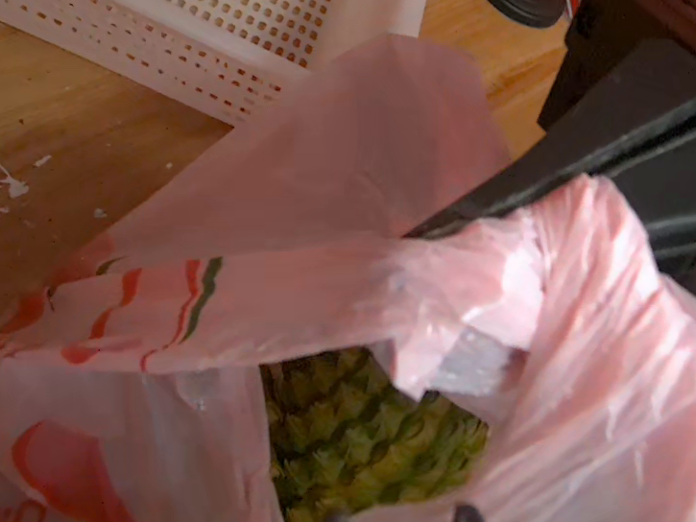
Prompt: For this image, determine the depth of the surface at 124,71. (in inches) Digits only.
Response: 15.6

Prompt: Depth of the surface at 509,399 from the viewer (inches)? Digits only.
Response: 4.6

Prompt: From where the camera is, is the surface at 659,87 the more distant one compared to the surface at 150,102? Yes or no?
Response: No.

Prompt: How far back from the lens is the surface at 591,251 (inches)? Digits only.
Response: 4.4

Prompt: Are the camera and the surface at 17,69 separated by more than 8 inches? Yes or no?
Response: Yes.

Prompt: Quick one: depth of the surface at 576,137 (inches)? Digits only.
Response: 5.0

